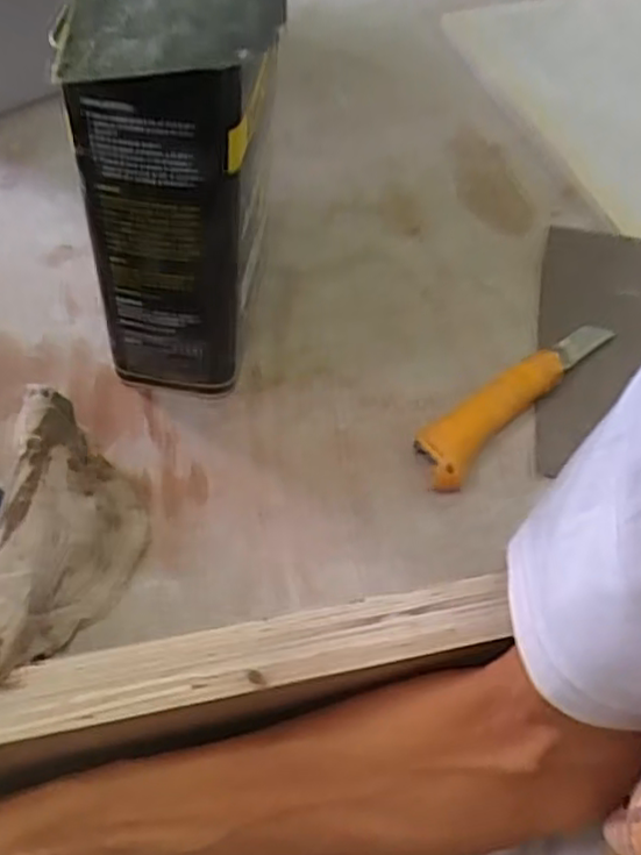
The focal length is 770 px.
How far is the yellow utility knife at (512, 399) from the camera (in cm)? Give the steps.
Edges: (433, 489), (598, 326)
Physical size across the line of sight ≈ 15.4 cm
Size in pixels = √((598 - 433)² + (489 - 326)²) = 232 px
Distance from the camera = focal length × physical size / size in pixels = 770 × 15.4 / 232 = 51.1 cm
